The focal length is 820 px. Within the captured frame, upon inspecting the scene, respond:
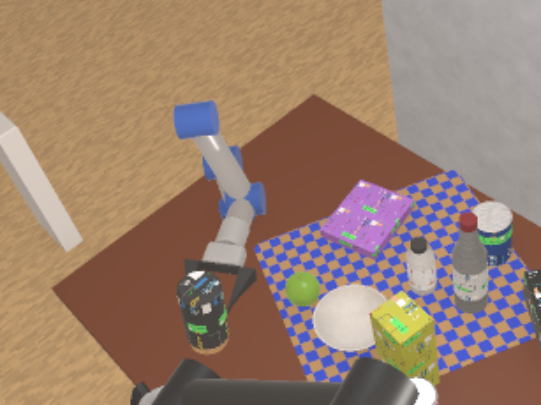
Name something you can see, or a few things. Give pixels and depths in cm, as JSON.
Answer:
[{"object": "jar", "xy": [203, 312], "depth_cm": 133.3}, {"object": "can", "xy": [496, 231], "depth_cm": 146.8}, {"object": "box", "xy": [406, 337], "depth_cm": 125.7}, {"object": "bottle", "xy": [469, 266], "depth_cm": 138.8}]

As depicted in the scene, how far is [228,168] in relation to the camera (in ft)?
4.982

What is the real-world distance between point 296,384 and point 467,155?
131.6 centimetres

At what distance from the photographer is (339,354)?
4.878 feet

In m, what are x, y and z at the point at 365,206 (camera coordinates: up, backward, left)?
(-0.009, -1.678, -0.195)

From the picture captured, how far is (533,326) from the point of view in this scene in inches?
56.90

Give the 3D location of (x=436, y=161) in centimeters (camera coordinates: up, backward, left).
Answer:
(11.4, -225.5, -45.6)

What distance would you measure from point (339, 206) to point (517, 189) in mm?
587

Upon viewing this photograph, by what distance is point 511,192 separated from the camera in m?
2.066

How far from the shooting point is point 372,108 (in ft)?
9.286

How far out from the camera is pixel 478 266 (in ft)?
4.558

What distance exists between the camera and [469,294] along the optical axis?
144.7 centimetres

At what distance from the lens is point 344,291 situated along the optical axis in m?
1.541

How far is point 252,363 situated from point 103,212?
1.378 metres
